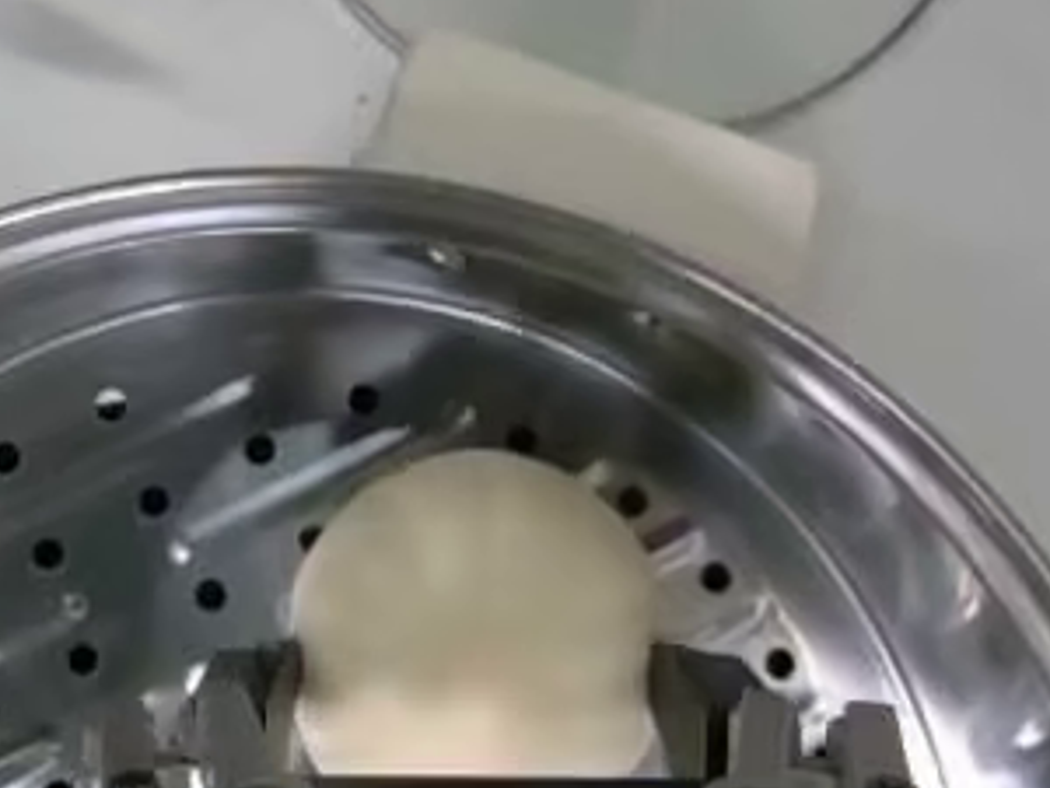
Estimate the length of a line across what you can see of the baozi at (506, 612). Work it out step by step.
Actual size ≈ 7.3 cm
Edges: (292, 612), (656, 612)
Size in pixels = 656 − 292 = 364 px
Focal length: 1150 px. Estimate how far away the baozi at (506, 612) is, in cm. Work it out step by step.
Depth = focal length × actual size / size in pixels = 1150 × 7.3 / 364 = 23.1 cm
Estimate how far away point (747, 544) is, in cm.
24.9
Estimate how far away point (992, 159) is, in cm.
42.7
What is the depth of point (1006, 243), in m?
0.423
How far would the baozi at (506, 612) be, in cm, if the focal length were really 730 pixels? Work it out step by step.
Depth = focal length × actual size / size in pixels = 730 × 7.3 / 364 = 14.6 cm
